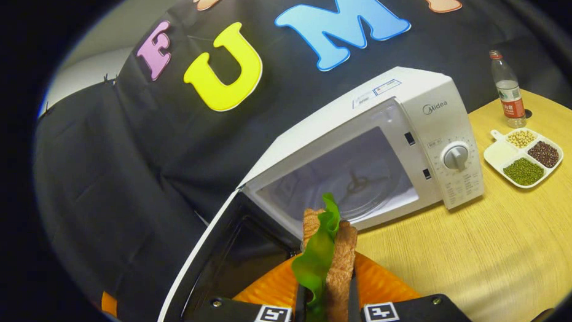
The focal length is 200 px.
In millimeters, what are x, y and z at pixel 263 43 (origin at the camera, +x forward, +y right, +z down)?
(515, -90, -416)

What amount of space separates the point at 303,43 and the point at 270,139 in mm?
370

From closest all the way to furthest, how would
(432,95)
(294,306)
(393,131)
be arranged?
(294,306)
(432,95)
(393,131)

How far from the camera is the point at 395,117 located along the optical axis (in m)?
0.226

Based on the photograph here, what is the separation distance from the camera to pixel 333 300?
0.082 m

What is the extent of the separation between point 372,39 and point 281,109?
1.215 ft

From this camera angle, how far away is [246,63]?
556 mm

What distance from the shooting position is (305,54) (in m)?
0.500

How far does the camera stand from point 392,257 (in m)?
0.261

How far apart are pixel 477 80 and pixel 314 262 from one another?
27.84 inches

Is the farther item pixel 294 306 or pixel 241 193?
pixel 241 193

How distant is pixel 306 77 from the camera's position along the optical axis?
534mm

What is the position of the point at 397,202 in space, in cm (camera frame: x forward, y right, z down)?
(31.5, 20.4, 8.7)

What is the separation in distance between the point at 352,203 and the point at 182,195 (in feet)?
2.811

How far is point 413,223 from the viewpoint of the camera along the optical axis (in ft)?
0.952

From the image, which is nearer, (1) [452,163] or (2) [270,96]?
(1) [452,163]

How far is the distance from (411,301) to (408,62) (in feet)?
1.990

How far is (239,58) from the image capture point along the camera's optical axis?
0.554 metres

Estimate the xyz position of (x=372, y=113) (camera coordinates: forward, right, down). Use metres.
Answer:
(0.234, 0.111, -0.073)

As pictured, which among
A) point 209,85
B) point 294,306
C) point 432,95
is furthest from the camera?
point 209,85

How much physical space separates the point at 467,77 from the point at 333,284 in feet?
2.259

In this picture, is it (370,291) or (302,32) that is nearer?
(370,291)

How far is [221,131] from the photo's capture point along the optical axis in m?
0.707
